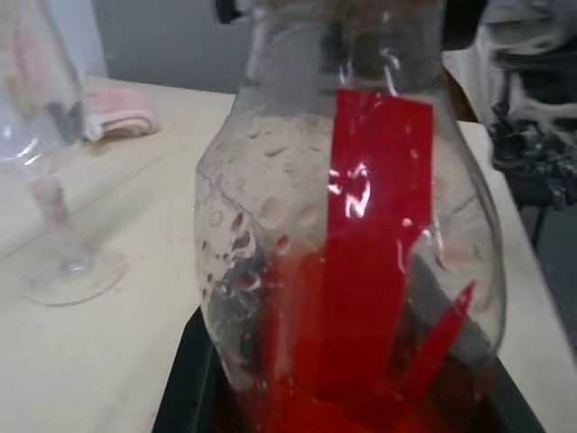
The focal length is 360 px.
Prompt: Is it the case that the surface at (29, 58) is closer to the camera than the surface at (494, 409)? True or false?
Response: False

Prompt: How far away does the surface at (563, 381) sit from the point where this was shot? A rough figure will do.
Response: ~21 cm

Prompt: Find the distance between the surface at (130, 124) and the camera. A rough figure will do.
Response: ~51 cm

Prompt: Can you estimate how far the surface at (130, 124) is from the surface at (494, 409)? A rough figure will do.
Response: ~54 cm

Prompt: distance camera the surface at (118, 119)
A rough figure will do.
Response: ~50 cm

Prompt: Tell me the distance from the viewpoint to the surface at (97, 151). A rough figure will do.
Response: ~46 cm

